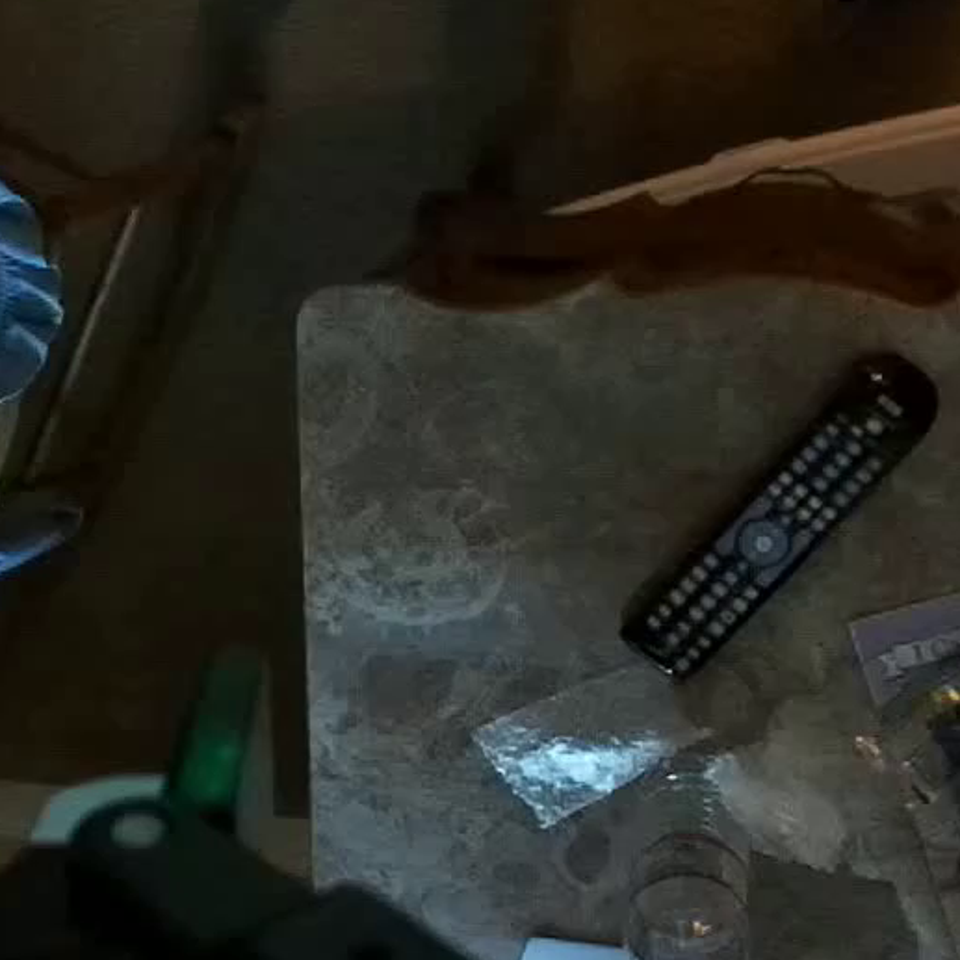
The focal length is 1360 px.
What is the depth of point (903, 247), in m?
0.775
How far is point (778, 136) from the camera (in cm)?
117.5
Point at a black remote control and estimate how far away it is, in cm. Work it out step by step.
Position in the image: (686, 615)
Endpoints: (649, 661), (917, 369)
Size in pixels = sqrt((917 - 649)^2 + (661 - 369)^2) = 396 px
True size ≈ 21.5 cm
Distance = focal length * true size / size in pixels = 1360 * 21.5 / 396 = 73.8 cm
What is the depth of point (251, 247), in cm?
134.8
